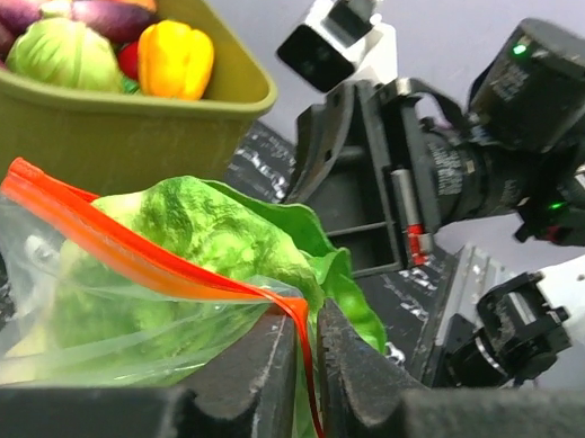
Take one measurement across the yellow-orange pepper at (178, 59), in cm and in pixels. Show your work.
Real size ≈ 7.5 cm
Edges: (139, 55), (212, 64)
Apparent size = √((212 - 139)² + (64 - 55)²) = 74 px
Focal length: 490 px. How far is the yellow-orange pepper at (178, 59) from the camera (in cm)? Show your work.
Distance = focal length × real size / apparent size = 490 × 7.5 / 74 = 49.7 cm
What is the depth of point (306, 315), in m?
0.128
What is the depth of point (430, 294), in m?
0.661
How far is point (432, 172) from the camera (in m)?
0.259
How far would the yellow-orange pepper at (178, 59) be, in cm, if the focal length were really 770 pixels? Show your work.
Distance = focal length × real size / apparent size = 770 × 7.5 / 74 = 78.0 cm
